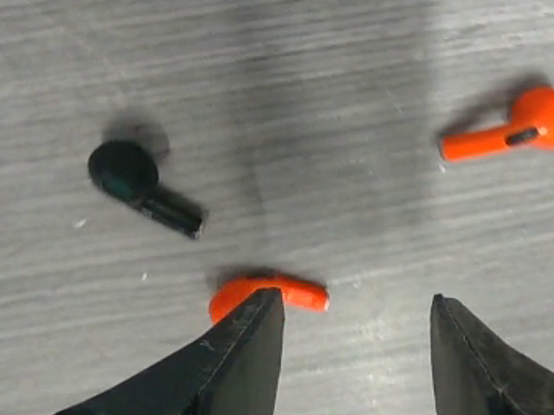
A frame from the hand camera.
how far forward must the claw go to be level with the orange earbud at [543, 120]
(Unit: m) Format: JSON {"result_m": 0.027}
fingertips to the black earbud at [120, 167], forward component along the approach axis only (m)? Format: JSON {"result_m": 0.014}
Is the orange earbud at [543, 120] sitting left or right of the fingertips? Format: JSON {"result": "right"}
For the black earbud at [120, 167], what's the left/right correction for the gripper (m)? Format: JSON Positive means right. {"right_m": -0.051}
